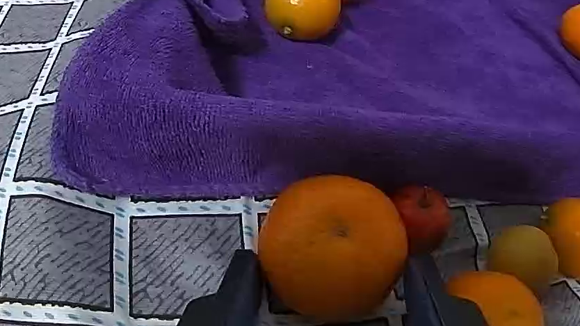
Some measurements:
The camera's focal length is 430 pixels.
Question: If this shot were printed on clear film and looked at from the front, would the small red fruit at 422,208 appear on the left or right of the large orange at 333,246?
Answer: Right

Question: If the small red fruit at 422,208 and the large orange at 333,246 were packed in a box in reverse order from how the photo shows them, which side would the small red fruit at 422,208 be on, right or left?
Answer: Left

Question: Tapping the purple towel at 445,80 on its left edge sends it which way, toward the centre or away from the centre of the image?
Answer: Away from the centre

